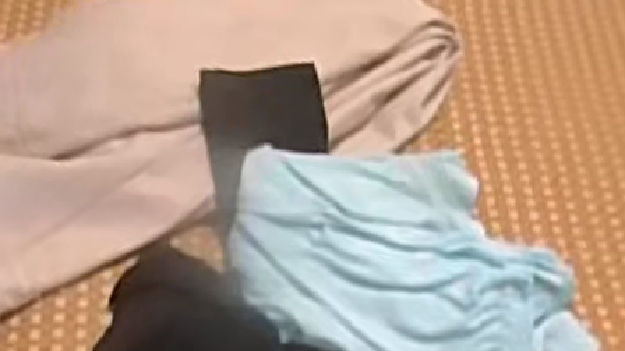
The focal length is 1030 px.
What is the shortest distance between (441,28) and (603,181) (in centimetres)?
21.9

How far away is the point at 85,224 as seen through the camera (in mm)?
901

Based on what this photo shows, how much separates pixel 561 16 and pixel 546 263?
15.87 inches

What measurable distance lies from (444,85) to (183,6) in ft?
0.90

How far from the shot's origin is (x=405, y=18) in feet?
3.42

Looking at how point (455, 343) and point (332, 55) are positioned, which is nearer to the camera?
point (455, 343)

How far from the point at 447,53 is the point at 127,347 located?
44.1 centimetres

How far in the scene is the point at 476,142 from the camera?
1034 millimetres

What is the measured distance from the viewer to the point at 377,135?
100.5 cm

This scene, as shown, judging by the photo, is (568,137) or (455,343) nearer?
(455,343)

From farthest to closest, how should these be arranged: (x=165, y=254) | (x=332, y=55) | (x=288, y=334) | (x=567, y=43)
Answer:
(x=567, y=43) → (x=332, y=55) → (x=165, y=254) → (x=288, y=334)

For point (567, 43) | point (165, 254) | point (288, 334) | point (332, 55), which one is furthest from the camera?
point (567, 43)

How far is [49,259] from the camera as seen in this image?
88.2 cm

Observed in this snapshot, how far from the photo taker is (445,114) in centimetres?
104.8

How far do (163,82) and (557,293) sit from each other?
0.40 metres

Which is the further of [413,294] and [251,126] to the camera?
[251,126]

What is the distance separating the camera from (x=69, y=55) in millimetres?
994

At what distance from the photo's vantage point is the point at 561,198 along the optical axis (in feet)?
3.30

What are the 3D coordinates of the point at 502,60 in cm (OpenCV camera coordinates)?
(20.3, -12.3, 111.7)

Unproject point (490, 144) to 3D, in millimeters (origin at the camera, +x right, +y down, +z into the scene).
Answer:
(176, -31, 1036)

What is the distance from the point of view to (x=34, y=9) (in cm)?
112.0

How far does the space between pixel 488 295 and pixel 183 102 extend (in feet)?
1.08

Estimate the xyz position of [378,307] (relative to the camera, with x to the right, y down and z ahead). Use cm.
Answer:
(5.4, 10.7, 84.1)
